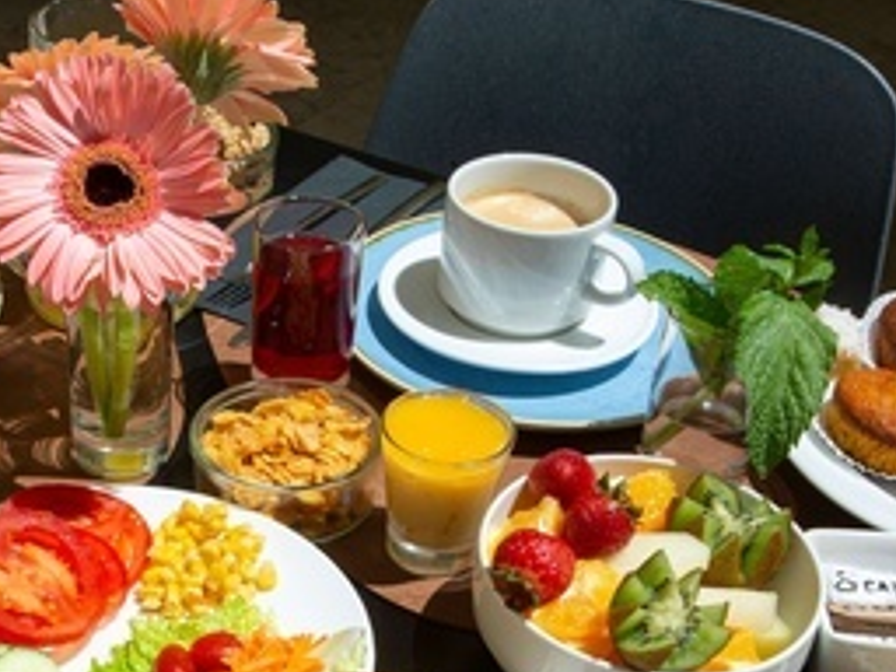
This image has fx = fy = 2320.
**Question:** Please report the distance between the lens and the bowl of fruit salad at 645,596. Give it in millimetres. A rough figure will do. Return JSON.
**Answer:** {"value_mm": 981}

